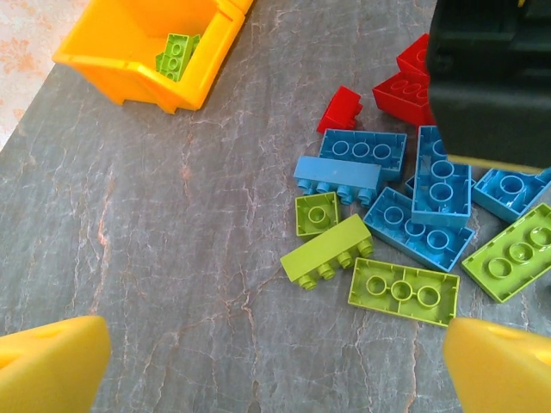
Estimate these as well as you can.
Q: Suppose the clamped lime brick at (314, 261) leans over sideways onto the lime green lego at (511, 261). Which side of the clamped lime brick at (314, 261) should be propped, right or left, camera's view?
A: right
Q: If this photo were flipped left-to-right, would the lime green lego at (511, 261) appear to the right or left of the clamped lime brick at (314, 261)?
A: left
